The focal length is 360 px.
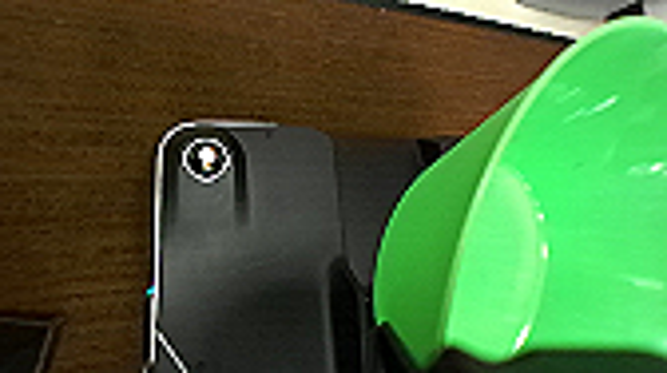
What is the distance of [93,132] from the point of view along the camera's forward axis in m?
0.534

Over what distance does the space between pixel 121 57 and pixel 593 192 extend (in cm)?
69.7

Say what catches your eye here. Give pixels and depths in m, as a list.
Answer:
- bright green bowl (557,220): 0.177 m

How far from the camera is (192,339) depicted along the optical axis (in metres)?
0.396

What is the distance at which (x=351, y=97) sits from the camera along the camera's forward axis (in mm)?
778

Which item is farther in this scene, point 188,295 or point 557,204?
point 188,295

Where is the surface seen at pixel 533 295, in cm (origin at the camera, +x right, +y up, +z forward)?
(9.8, -5.4, 17.6)

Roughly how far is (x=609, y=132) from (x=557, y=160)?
22 mm

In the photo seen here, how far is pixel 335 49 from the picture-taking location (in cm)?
80.6

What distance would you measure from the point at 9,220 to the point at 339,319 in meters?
0.474

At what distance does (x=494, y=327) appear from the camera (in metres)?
0.169

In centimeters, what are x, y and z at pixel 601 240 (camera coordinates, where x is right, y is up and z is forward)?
(12.5, -2.5, 16.8)

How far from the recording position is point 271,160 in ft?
1.587

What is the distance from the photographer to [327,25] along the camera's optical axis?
2.695 ft

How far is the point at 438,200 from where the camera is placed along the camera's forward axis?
122 millimetres

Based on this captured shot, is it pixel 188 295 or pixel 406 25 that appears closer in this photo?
pixel 188 295

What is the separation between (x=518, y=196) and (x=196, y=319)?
36.2cm

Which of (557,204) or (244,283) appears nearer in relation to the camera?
(557,204)
